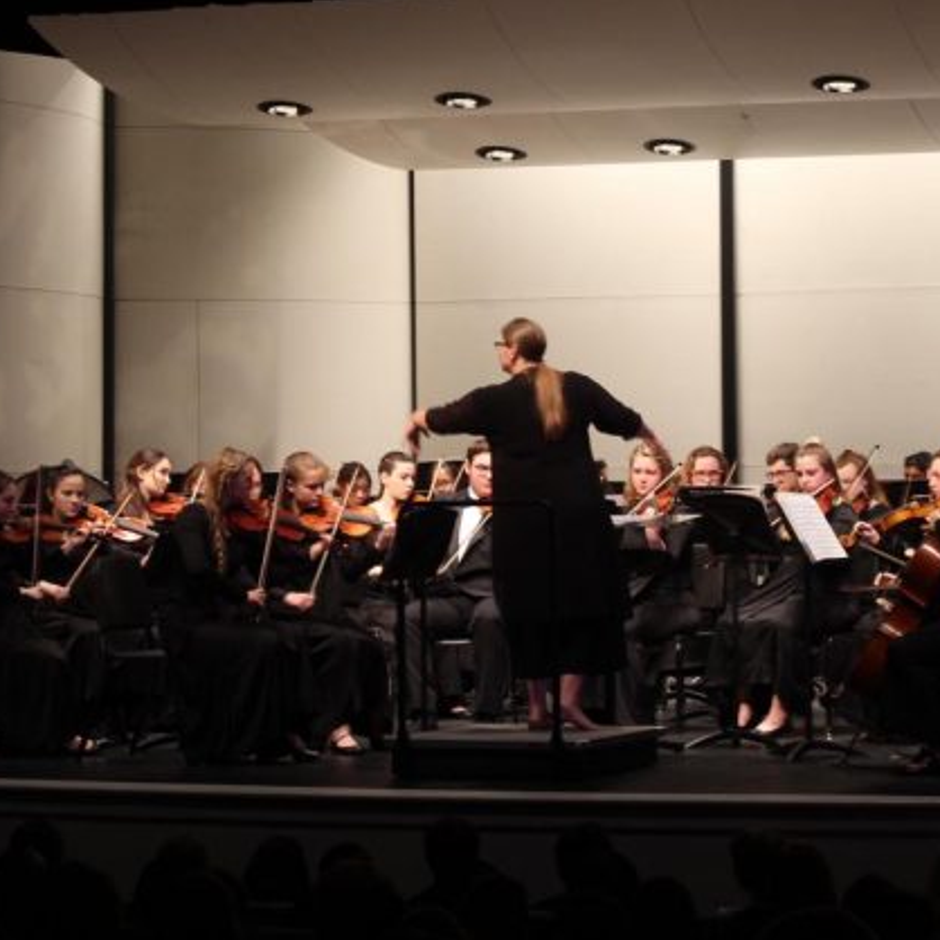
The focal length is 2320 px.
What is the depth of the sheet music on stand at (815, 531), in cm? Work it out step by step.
Edges: (789, 492), (830, 562)
Actual span ≈ 27.1 cm
Span in the image = √((830 - 789)² + (562 - 492)²) = 81 px
Distance = focal length × actual span / span in the image = 2320 × 27.1 / 81 = 776.2 cm
